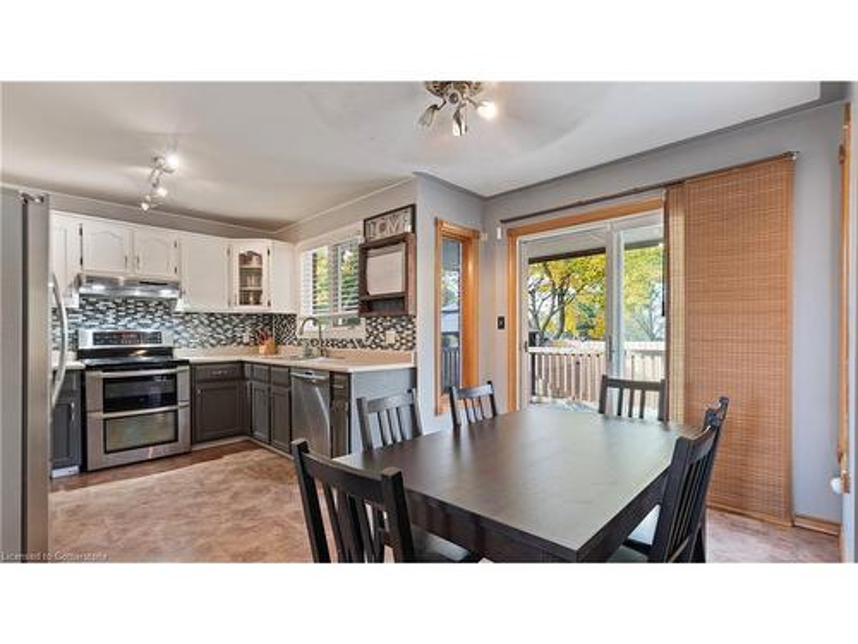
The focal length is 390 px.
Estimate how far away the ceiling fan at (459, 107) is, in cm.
137.0
